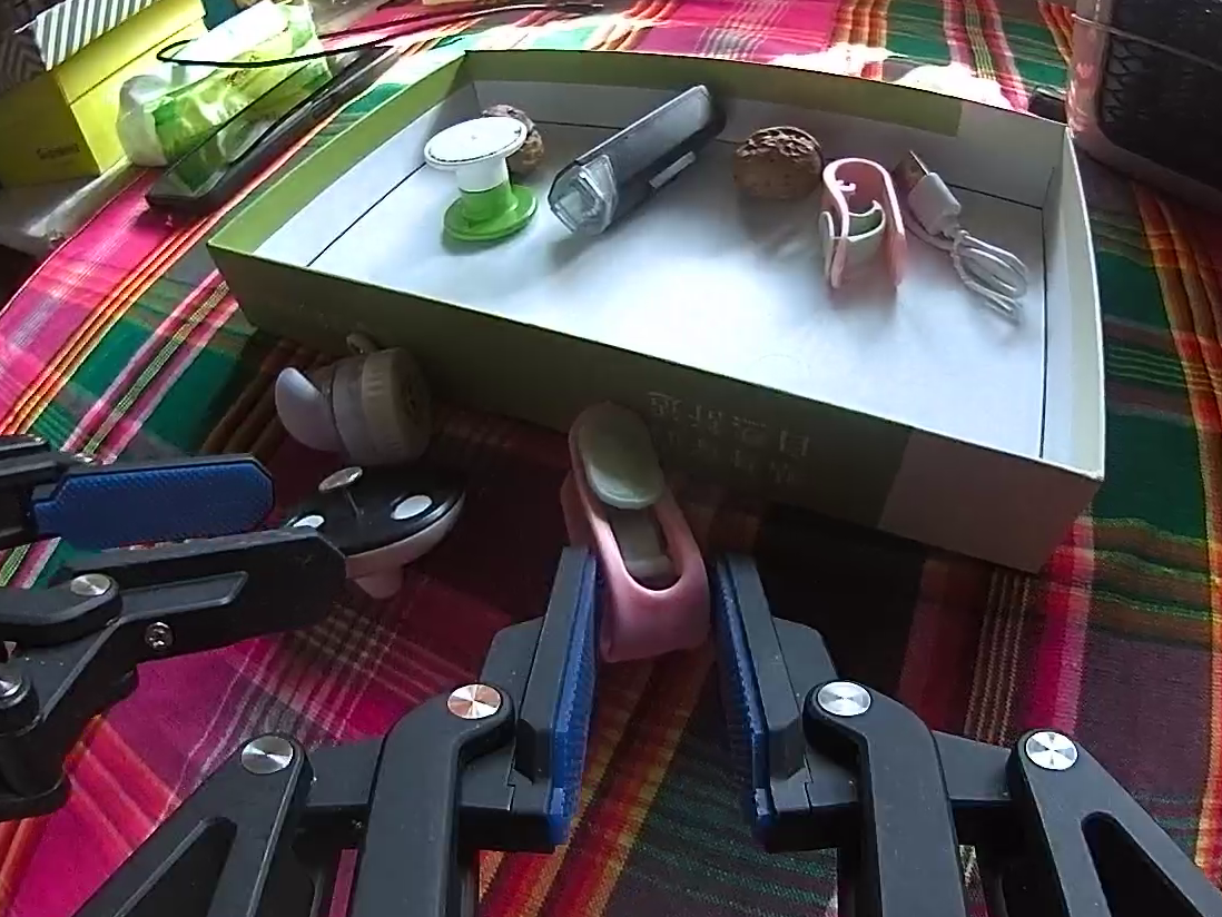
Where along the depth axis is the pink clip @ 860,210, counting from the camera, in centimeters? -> ~19.7 centimeters
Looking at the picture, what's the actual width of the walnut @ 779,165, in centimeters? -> ~2.8 centimeters
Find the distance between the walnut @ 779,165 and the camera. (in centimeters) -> ~20.0 centimeters
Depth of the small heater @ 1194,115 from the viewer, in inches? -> ~7.1 inches
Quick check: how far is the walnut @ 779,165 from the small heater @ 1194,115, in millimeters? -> ~169 millimeters
